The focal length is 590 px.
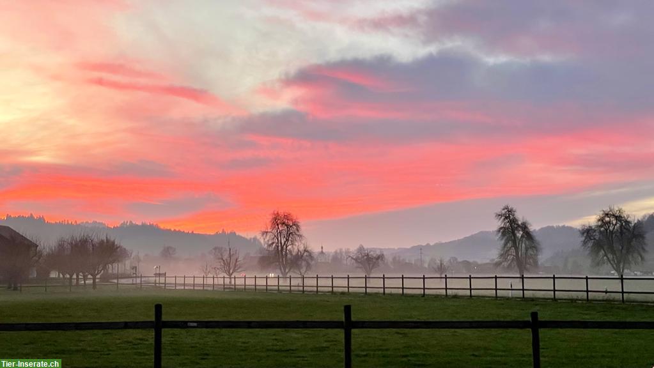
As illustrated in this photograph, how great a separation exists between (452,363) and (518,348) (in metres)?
3.15

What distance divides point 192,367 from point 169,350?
2964 mm

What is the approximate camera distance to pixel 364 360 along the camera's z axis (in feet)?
49.0

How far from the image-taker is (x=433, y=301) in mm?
37594

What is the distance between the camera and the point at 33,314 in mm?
30172

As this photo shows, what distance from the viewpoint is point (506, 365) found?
14.1 metres

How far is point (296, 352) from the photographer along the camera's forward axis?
15945mm

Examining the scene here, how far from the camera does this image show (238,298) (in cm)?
4516

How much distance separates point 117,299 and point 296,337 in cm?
2922

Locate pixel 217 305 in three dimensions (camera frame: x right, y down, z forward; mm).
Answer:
(-6741, 7426, 36375)

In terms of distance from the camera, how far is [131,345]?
17.4 meters

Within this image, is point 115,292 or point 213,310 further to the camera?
point 115,292

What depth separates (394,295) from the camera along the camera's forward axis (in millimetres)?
45625

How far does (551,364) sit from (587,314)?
53.2 ft

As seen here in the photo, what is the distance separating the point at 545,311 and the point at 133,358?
21.7 meters

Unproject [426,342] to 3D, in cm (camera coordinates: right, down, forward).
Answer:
(302, 481, 1795)

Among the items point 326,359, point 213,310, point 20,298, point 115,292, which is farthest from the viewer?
point 115,292

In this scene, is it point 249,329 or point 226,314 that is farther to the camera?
point 226,314

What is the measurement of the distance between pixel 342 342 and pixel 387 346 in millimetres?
1550

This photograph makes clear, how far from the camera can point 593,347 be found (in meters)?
16.8

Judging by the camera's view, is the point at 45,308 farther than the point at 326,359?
Yes

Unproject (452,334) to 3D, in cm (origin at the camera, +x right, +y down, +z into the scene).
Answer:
(425, 508, 2003)

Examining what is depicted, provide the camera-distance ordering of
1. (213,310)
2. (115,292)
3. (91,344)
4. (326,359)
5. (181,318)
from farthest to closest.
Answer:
(115,292), (213,310), (181,318), (91,344), (326,359)
